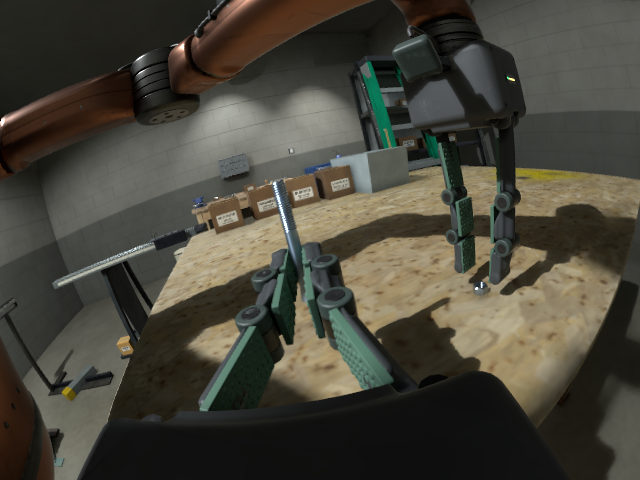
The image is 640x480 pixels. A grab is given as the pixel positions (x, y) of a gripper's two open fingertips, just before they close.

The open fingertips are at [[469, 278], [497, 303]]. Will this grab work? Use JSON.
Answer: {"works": true}

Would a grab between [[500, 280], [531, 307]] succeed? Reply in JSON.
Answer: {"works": false, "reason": "misses"}

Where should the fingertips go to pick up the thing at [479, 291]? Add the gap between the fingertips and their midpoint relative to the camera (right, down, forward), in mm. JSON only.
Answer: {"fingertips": [[462, 290], [497, 291]], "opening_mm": 38, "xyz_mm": [162, 52, 231]}

